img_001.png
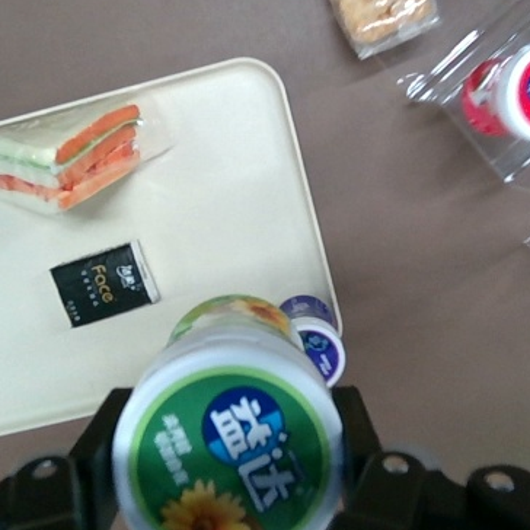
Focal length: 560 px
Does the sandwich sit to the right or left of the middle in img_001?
Left.
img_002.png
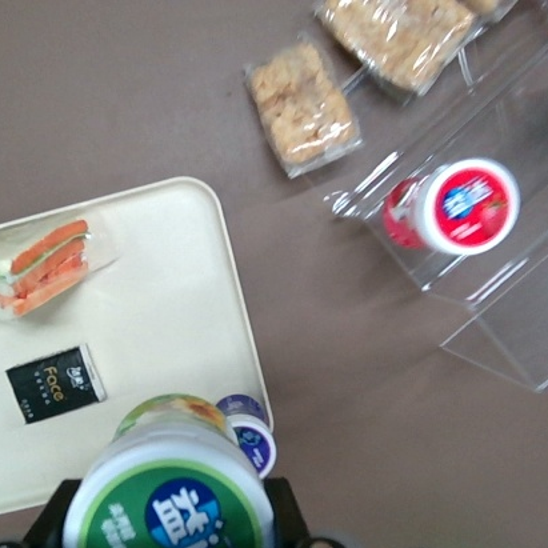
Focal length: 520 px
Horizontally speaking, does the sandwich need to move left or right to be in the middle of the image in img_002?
Right.
